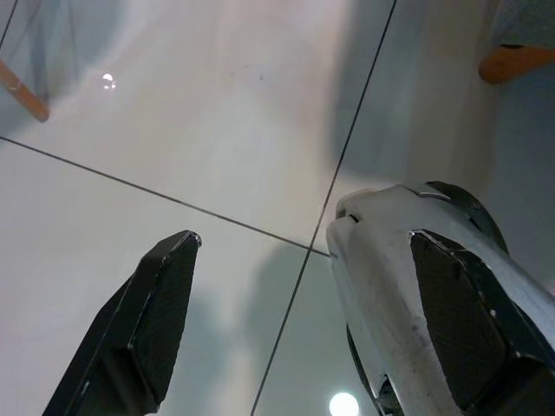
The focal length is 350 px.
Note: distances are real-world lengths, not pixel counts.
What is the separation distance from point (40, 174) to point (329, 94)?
0.476 m

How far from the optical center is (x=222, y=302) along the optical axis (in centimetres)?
50.7

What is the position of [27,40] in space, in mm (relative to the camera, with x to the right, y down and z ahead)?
(-423, -283, 590)

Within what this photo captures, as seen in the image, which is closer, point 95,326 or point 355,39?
point 95,326

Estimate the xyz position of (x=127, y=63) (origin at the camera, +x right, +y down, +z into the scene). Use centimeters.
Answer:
(-24.6, -23.3, 56.6)

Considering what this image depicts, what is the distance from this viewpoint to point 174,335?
3.50 inches

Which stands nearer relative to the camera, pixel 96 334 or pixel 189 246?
pixel 96 334

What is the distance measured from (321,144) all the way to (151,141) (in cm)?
26.2

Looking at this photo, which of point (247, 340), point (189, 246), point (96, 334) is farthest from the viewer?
point (247, 340)

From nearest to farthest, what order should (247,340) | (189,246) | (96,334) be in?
(96,334), (189,246), (247,340)

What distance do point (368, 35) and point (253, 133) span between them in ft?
0.728

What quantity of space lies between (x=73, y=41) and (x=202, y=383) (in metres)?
0.579

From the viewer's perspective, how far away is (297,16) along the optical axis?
533 millimetres

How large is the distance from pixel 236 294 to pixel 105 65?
0.423 metres

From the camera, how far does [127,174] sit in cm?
54.9

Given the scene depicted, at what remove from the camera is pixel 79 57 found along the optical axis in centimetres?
57.8

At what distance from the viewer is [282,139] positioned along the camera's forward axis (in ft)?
1.705

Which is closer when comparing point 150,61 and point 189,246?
point 189,246

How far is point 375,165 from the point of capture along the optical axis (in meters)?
0.498

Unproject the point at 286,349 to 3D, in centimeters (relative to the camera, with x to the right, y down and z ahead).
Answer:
(0.9, 19.6, 49.2)

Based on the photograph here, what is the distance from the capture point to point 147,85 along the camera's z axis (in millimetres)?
558

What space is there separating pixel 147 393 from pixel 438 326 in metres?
0.074

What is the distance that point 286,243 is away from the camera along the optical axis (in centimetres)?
50.5
